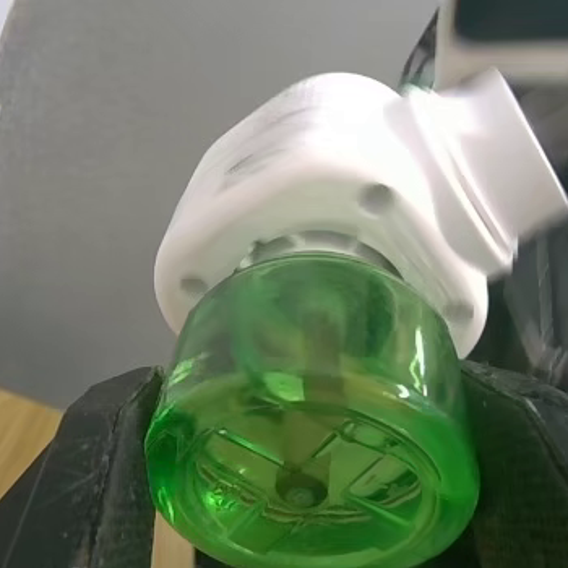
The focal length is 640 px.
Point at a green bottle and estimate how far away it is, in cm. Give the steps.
Pixel: (309, 448)
Edge pixels: (146, 448), (461, 394)
Size in the image = sqrt((461 - 146)^2 + (448 - 394)^2) = 320 px
Actual size: about 4.2 cm
Distance from the camera = focal length * actual size / size in the image = 640 * 4.2 / 320 = 8.4 cm
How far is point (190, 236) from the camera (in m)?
0.108
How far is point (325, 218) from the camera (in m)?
0.101
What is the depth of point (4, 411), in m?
0.538
